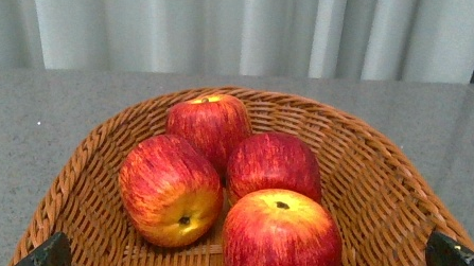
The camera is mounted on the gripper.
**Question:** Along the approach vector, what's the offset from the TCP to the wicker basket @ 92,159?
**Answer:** 0.182 metres

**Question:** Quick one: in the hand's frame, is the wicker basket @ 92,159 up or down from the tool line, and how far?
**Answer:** Down: 0.089 metres

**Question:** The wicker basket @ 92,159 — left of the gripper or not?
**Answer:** Yep

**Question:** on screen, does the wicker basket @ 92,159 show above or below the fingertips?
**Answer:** Above

